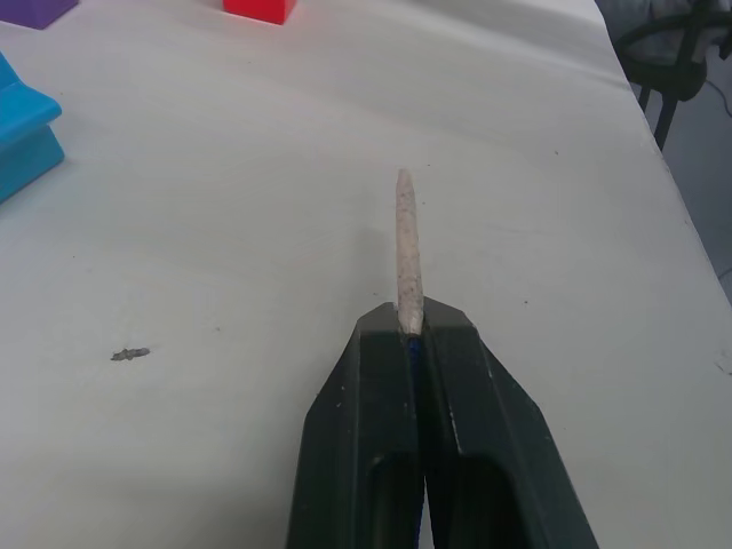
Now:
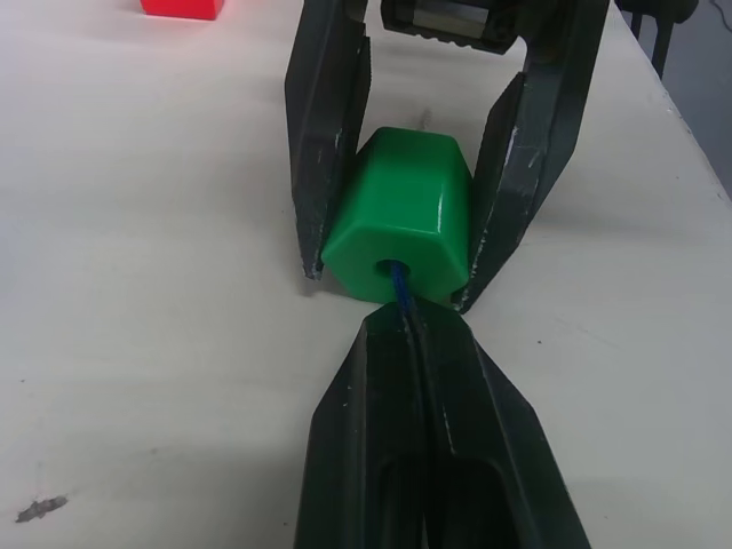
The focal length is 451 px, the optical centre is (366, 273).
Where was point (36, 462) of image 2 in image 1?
[126, 322]
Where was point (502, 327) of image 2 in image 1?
[498, 285]
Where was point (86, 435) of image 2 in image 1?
[165, 310]
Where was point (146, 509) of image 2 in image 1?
[210, 366]
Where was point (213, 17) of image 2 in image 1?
[281, 22]
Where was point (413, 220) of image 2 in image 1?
moved
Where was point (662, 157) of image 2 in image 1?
[643, 185]
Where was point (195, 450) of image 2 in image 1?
[249, 332]
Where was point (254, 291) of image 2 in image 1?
[303, 229]
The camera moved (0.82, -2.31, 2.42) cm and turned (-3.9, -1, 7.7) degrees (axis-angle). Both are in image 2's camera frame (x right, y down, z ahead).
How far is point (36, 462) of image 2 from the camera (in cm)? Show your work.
Match in image 1: (126, 322)
Lens distortion: small
With the camera's turn undone = (126, 322) rotated by (3.9, 1, -7.7) degrees = (144, 322)
Parallax in y = 322 − 462 = -140 px
Pixels from centre = 322 − 273 = 49 px
Depth = (focal length × move down − pixels from centre × move ahead) / parallax = (451 × (-2.31) − 49 × 2.42) / (-140) = (-1041.81 − 118.58) / (-140) = -1160.39 / (-140) = 8.3 cm
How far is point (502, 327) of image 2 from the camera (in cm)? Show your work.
Match in image 1: (498, 285)
Lens distortion: small
With the camera's turn undone = (498, 285) rotated by (3.9, 1, -7.7) degrees = (505, 236)
Parallax in y = 236 − 327 = -91 px
Pixels from centre = 236 − 273 = -37 px
Depth = (focal length × move down − pixels from centre × move ahead) / parallax = (451 × (-2.31) − (-37) × 2.42) / (-91) = (-1041.81 − (-89.54)) / (-91) = -952.27 / (-91) = 10.5 cm
